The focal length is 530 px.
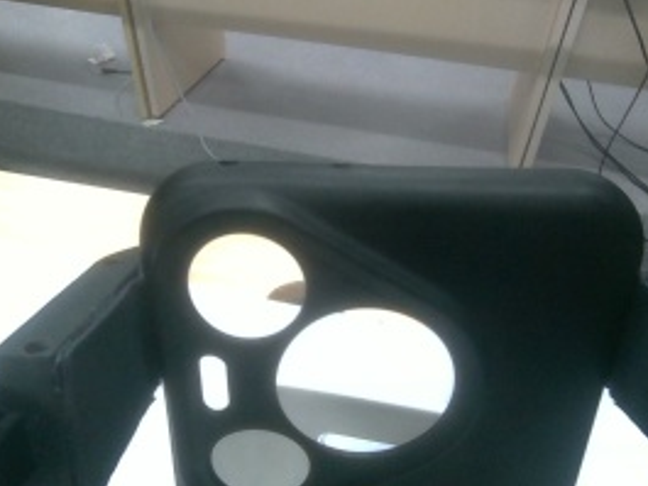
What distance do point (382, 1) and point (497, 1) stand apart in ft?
0.964

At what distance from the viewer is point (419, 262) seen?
0.267ft

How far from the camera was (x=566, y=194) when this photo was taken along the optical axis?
79 mm

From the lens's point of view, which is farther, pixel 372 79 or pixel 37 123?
pixel 372 79

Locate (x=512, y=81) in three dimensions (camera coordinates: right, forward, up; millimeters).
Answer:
(694, 1933, 595)

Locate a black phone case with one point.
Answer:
(390,345)

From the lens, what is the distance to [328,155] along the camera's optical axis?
5.413 ft

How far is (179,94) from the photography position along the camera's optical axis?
6.017 ft

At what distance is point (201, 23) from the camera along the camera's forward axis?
1.540 m

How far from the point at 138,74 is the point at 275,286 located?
1534 mm

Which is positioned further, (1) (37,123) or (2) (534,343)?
(1) (37,123)

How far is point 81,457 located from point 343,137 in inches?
67.38

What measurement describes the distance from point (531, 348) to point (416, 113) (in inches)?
74.30

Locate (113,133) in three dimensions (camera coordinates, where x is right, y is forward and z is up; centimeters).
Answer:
(-67.0, 169.8, 35.1)

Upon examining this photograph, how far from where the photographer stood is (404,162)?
5.405 ft

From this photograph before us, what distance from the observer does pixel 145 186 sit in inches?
58.97

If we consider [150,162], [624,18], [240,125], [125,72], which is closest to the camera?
[624,18]

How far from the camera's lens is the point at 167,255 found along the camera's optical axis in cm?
8.2
